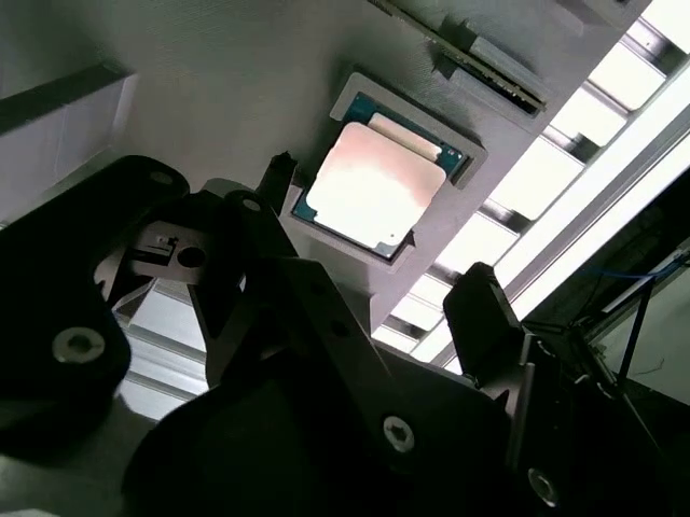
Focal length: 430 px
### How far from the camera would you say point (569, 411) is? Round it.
~0.09 m

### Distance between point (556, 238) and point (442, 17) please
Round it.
~0.11 m

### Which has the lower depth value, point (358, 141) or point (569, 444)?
point (569, 444)

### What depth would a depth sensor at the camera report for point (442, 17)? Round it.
~0.14 m

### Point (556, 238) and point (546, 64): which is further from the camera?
point (556, 238)

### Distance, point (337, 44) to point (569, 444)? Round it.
~0.14 m

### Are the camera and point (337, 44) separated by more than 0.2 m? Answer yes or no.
no

